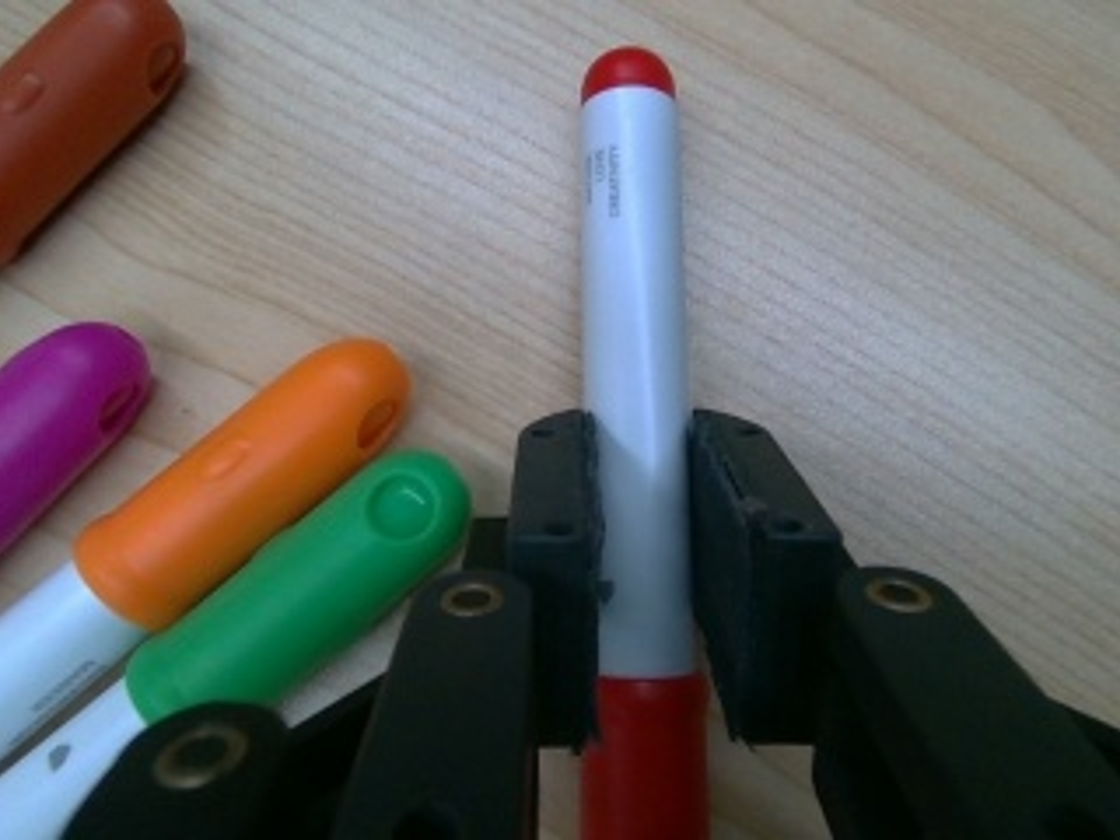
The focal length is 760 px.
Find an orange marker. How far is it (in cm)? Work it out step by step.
Pixel: (159, 551)
Edge pixels: (75, 546), (145, 633)
Span in the image = sqrt((145 - 75)**2 + (633 - 546)**2) = 112 px
Actual span ~ 1.4 cm
Depth = focal length * actual span / span in the image = 760 * 1.4 / 112 = 9.5 cm
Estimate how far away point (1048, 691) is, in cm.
10.8
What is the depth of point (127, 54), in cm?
11.2
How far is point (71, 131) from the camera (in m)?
0.111
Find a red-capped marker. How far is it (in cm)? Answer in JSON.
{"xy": [19, 145], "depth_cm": 10.8}
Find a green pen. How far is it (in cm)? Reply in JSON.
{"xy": [341, 568], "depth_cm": 9.8}
